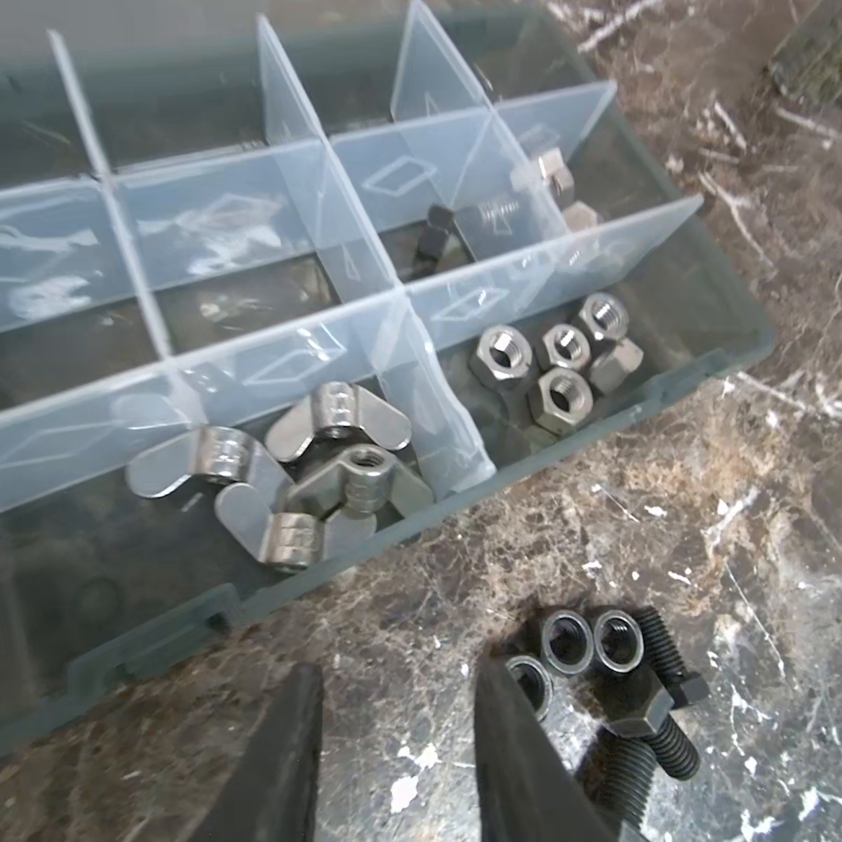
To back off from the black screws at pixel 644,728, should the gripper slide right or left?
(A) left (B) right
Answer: (A) left
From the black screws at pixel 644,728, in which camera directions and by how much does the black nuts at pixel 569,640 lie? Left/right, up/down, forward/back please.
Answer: 0.7 in left, 0.7 in up and 0.8 in forward
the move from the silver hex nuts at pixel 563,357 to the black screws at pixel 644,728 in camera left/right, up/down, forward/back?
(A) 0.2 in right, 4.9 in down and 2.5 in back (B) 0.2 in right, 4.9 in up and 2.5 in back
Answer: (A) 0.2 in right, 4.9 in down and 2.5 in back
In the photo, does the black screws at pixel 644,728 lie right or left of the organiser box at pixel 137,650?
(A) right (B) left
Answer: (A) right
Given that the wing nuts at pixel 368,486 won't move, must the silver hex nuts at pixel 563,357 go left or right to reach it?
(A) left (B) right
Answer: (A) left
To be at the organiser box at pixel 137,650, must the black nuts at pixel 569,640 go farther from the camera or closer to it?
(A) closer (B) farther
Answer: (A) closer
